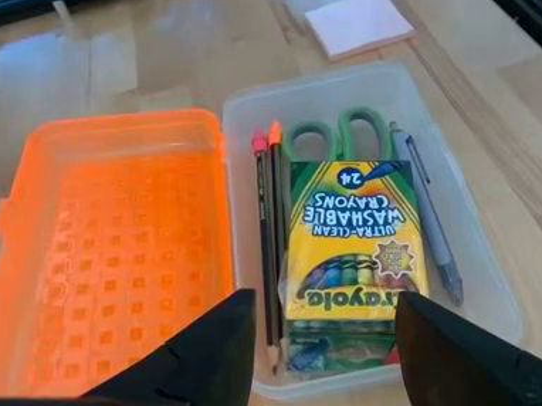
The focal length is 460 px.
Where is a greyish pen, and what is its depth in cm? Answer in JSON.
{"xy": [403, 144], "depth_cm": 31.3}
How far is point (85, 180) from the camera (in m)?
0.33
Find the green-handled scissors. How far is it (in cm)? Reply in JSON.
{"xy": [341, 139], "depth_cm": 32.5}
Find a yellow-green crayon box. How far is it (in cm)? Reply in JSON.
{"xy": [356, 243], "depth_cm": 24.1}
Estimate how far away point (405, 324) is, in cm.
9.7
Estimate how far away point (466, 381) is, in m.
0.07
